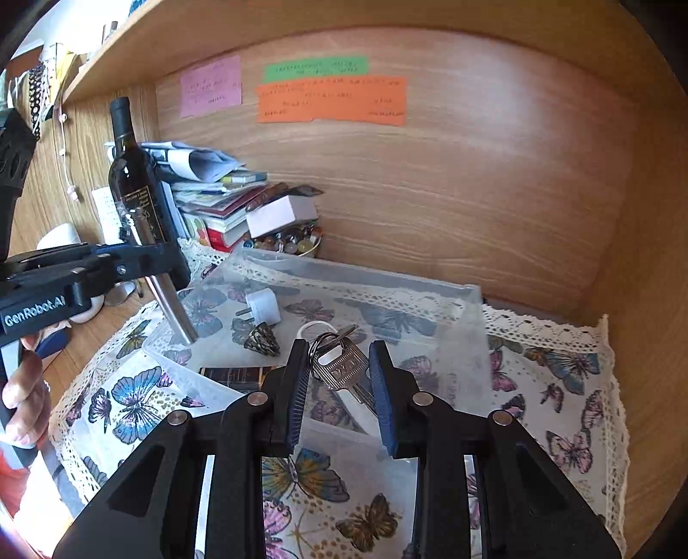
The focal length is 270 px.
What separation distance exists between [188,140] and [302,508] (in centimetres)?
54.7

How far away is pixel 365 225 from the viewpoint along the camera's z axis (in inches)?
14.31

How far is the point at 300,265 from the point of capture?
298 mm

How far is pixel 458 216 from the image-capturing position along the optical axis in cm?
30.5

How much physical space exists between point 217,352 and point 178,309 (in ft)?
0.365

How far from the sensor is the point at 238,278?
0.337 m

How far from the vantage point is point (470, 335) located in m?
0.213

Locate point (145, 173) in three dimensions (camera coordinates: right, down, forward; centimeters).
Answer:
(-23.7, -14.0, 24.5)

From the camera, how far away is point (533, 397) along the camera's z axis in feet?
0.647

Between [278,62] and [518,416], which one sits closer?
[518,416]

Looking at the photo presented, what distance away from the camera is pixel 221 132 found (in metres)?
0.351

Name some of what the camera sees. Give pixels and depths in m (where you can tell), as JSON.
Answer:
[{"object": "butterfly cloth", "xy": [558, 387]}, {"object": "small bronze ornament", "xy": [262, 340], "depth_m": 0.243}, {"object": "dark flat case", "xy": [237, 375], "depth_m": 0.223}, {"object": "white plug adapter", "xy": [263, 306], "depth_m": 0.270}]

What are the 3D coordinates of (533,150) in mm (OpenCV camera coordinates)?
(227, -156, 214)

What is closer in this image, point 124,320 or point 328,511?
point 328,511

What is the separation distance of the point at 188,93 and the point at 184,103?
0.024m

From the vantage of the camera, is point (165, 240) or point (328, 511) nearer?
point (328, 511)

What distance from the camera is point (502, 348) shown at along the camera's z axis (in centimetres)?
25.2

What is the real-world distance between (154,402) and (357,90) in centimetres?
40.9
